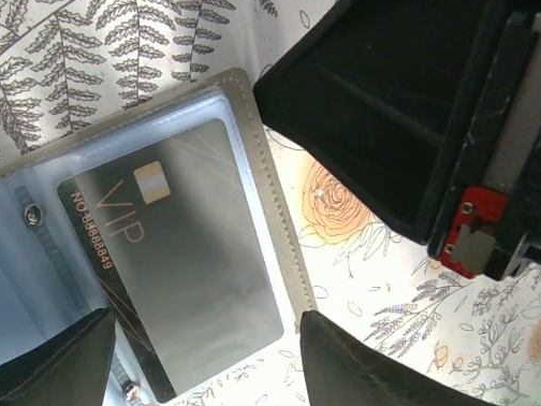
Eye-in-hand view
If you stood where the camera is, facing the same way, which way, left or right, would you turn your head to look straight at the black VIP card at x=157, y=208?
Left
If the photo were mistakenly rotated 180 degrees and then flipped top-to-bottom, which side of centre would the grey card holder at x=131, y=222 be on, right or left?
Right
If you had to point to where the grey card holder at x=131, y=222 is, would you point right or left of centre?
Left
